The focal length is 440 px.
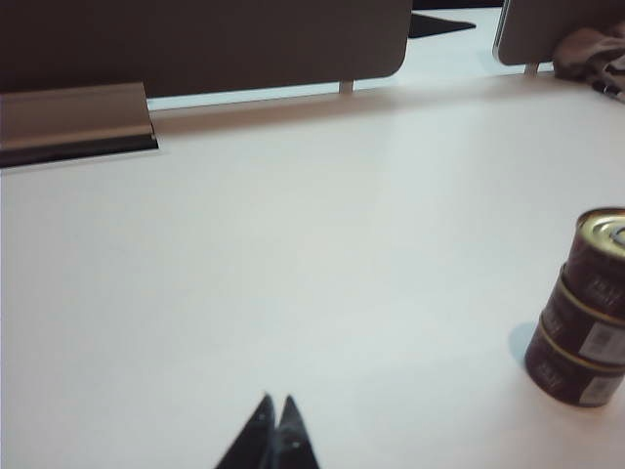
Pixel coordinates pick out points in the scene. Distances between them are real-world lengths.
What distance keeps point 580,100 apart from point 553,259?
499mm

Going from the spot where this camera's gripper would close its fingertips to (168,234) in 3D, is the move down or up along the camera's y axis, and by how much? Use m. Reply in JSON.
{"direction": "up", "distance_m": 0.039}

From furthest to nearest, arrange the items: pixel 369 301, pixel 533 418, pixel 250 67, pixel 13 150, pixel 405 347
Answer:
pixel 250 67
pixel 13 150
pixel 369 301
pixel 405 347
pixel 533 418

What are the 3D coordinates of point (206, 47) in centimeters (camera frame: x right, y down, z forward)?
(-15.7, -25.9, 61.2)

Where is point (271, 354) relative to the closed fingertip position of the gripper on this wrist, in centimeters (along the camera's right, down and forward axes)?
(-2.2, 3.9, 19.1)

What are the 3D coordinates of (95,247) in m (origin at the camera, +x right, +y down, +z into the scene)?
(-0.190, 0.010, 0.376)

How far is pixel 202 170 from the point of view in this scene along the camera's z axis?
0.501 m

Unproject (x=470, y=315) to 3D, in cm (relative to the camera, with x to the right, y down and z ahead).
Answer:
(10.7, 5.7, 32.0)

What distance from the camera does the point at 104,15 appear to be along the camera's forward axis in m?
0.545

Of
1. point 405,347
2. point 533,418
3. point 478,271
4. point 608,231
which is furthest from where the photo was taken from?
point 478,271

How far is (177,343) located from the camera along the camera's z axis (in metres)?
0.291

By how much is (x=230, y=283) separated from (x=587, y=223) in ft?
0.784

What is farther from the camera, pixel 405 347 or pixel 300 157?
pixel 300 157

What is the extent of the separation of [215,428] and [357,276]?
0.520ft

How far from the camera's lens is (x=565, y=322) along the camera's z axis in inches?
9.52

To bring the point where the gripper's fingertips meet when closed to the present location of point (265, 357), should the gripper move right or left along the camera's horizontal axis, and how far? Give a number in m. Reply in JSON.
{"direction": "left", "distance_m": 0.026}

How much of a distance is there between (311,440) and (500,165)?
41.1cm

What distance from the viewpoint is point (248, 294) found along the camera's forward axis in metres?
0.332

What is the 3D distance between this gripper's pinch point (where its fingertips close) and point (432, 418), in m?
0.183

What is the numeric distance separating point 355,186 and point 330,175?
1.46 inches

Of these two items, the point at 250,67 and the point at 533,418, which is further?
the point at 250,67

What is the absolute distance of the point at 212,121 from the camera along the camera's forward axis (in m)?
0.623

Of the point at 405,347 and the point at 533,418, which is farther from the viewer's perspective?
the point at 405,347

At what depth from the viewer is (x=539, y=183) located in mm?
491

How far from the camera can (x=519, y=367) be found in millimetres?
281

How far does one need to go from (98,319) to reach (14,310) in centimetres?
6.2

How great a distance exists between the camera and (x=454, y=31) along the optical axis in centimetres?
119.7
